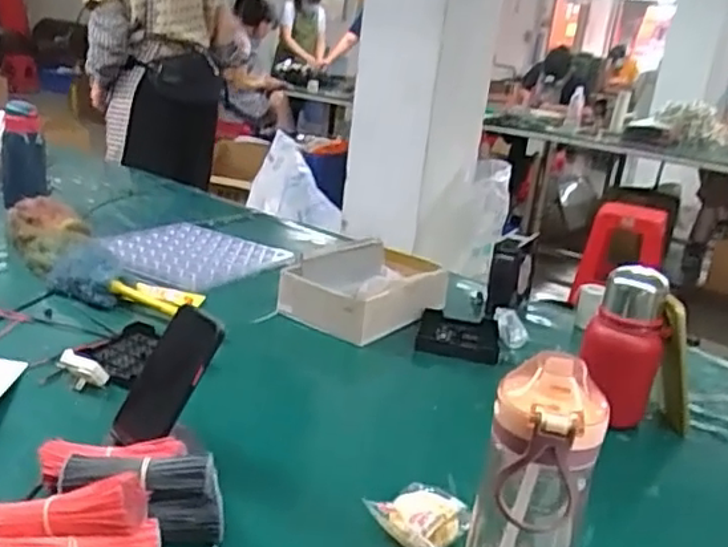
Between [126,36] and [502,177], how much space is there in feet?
4.51

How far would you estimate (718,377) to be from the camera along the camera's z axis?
1.03m

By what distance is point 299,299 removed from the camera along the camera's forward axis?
1.05 meters

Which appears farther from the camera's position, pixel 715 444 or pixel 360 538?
pixel 715 444

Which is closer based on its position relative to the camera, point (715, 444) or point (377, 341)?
point (715, 444)

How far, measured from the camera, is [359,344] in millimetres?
1005

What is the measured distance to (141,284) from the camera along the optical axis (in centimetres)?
105.0

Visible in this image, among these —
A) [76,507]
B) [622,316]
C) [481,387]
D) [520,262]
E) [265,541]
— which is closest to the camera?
[76,507]

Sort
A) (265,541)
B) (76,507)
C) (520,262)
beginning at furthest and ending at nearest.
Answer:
1. (520,262)
2. (265,541)
3. (76,507)

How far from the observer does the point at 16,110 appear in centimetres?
136.0

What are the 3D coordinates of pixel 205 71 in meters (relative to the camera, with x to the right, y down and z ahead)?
(-0.464, -0.591, 2.153)

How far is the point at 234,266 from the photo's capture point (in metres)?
1.23

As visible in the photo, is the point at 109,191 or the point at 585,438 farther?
the point at 109,191

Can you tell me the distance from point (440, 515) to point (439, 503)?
0.074ft

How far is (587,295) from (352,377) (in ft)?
1.29

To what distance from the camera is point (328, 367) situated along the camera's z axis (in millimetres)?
1012

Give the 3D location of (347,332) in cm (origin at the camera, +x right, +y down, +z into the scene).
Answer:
(-2.3, 8.1, 100.9)

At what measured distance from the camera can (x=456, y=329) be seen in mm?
1075

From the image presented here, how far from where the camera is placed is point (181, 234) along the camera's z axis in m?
1.34

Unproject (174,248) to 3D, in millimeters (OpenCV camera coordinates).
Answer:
(-333, -43, 1286)

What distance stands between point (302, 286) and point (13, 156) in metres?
0.76

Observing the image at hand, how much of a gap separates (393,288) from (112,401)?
42.5 centimetres

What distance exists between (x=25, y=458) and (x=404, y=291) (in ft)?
1.83
